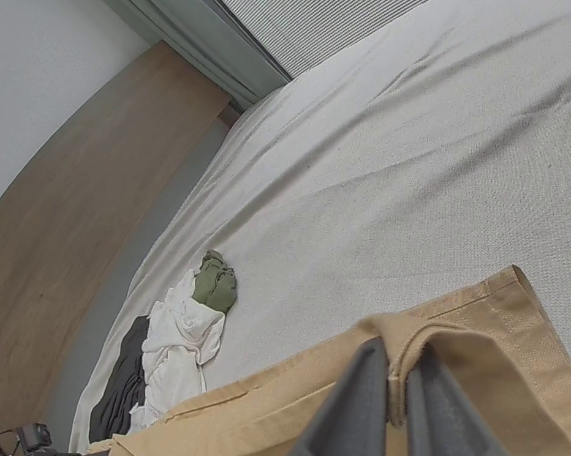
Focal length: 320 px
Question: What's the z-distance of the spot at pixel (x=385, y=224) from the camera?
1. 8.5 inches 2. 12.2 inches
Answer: 2

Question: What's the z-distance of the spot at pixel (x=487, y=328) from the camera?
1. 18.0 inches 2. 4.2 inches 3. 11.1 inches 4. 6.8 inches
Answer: 4

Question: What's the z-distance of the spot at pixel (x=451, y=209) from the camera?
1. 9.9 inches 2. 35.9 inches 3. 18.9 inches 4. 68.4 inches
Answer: 1

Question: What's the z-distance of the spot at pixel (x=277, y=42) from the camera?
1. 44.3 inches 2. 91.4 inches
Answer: 1

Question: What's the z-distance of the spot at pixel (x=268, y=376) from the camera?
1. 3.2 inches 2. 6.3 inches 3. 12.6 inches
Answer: 3

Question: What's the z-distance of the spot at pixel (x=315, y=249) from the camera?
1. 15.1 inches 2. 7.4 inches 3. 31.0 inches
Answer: 1

